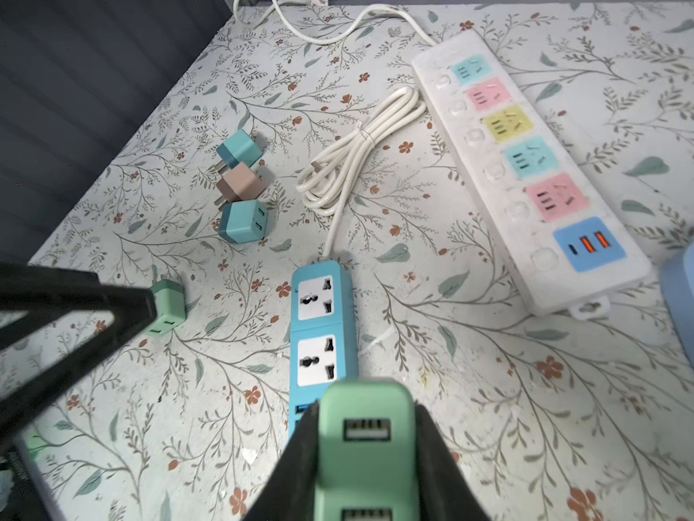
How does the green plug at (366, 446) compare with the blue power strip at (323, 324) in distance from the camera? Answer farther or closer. closer
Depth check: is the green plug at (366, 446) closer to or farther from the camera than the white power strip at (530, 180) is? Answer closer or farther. closer
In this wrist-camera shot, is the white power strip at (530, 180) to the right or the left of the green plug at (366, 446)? right
